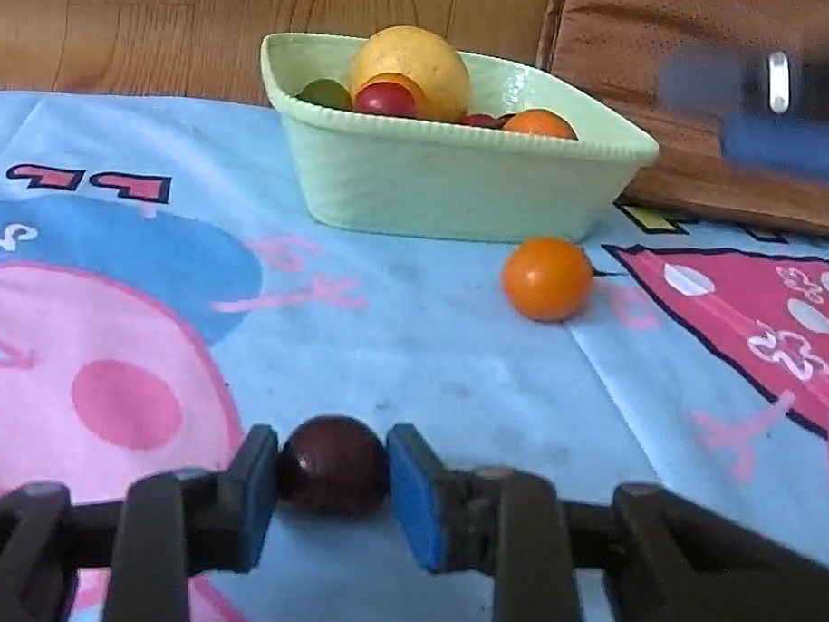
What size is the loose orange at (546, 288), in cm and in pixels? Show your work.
Physical size ~ 3.1 cm
Opposite edges: (546, 238), (546, 323)
Size in the image = 323 - 238 = 85 px
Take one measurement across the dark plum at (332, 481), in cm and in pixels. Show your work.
Physical size ~ 2.3 cm
Opposite edges: (330, 518), (337, 416)
Size in the image = sqrt((337 - 330)**2 + (518 - 416)**2) = 102 px
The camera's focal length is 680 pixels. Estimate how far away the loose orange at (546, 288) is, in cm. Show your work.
Distance from the camera = focal length * physical size / size in the image = 680 * 3.1 / 85 = 24.8 cm
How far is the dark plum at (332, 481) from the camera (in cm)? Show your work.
Distance from the camera = focal length * physical size / size in the image = 680 * 2.3 / 102 = 15.3 cm
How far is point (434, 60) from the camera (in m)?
0.33
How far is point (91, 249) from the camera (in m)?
0.24
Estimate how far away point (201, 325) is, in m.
0.21
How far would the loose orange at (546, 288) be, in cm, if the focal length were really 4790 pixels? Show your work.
Distance from the camera = focal length * physical size / size in the image = 4790 * 3.1 / 85 = 174.7 cm
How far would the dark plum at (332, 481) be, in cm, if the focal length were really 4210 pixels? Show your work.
Distance from the camera = focal length * physical size / size in the image = 4210 * 2.3 / 102 = 94.9 cm
